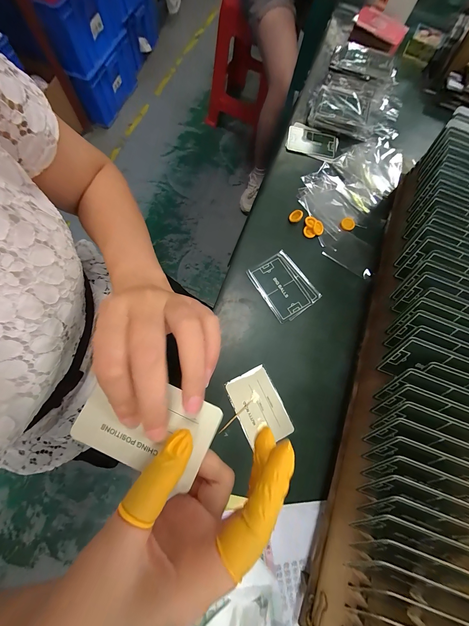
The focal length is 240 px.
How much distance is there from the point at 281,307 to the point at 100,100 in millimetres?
1575

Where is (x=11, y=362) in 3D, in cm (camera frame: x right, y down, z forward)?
(-19.0, 4.2, 20.2)

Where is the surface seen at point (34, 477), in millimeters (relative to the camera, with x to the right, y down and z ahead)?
(-739, 606, 875)

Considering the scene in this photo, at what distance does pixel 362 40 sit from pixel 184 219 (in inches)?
34.67

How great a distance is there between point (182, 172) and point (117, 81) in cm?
57.8

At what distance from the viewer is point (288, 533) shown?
0.841 ft

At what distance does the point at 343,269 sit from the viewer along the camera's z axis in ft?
1.144

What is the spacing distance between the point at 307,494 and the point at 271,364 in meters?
0.150

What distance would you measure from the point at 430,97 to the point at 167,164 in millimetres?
1218

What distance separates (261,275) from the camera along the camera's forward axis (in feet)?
1.091

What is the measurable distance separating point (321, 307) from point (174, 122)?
5.589ft

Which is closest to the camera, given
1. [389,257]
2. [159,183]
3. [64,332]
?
[64,332]

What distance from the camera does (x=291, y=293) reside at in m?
0.327

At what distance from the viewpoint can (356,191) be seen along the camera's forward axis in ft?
1.262

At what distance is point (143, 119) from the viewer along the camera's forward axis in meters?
1.481

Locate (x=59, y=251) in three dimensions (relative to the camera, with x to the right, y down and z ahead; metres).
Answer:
(-0.159, -0.056, 0.216)

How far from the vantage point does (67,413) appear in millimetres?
310

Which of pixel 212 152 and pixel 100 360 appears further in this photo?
pixel 212 152

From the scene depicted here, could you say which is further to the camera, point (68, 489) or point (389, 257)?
point (68, 489)

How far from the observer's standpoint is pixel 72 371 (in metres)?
0.299

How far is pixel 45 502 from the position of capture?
0.840 metres

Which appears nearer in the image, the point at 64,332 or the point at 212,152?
the point at 64,332

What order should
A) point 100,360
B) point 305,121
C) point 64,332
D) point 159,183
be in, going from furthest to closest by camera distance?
point 159,183 > point 305,121 > point 64,332 > point 100,360
